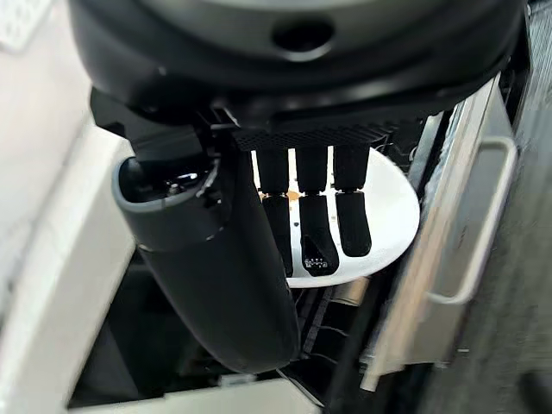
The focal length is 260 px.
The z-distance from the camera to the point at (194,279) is 2.9 inches.
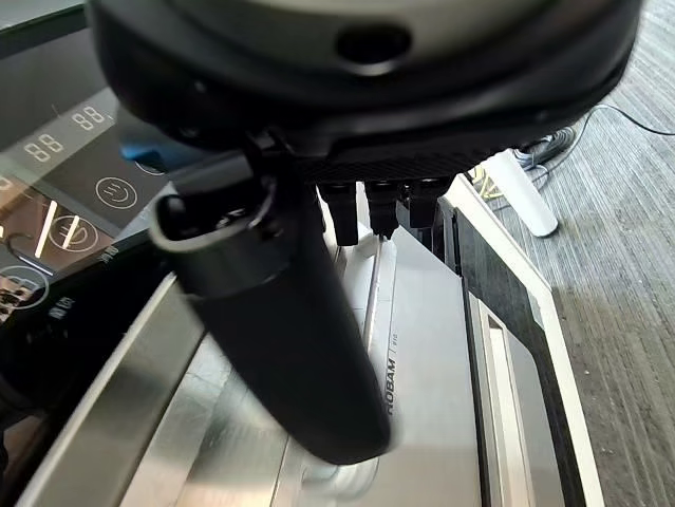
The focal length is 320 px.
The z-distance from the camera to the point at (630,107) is 32.9 inches.
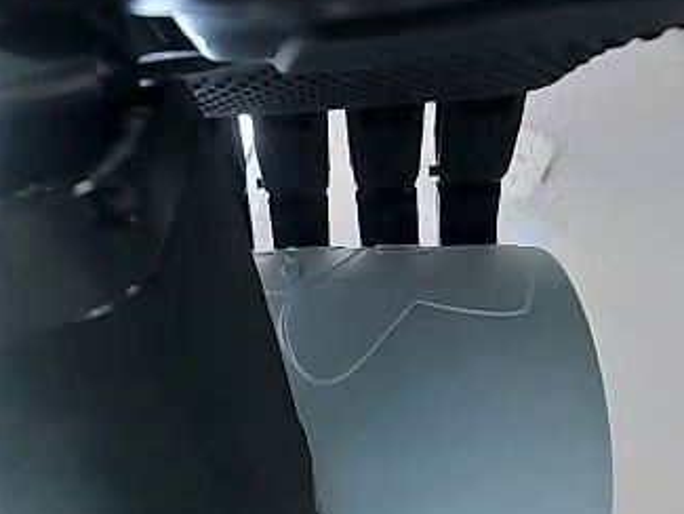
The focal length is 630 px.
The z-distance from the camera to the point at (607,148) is 25.8 inches.
